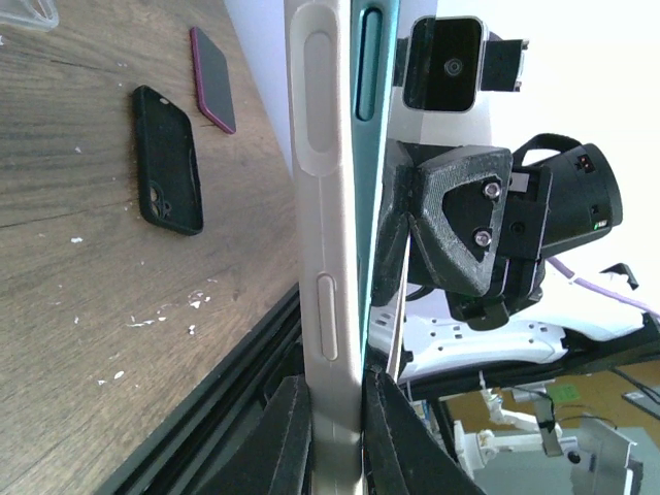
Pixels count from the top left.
Looking at point (257, 102) and point (76, 232), the camera sits closer to point (76, 232).
Looking through the camera, point (3, 292) is about ten inches away.
The range from the camera to point (541, 73) is twenty-five inches.
The extra depth of point (237, 323) over point (250, 480) is sixteen inches.
The range from the camera to point (600, 353) is eighteen inches.
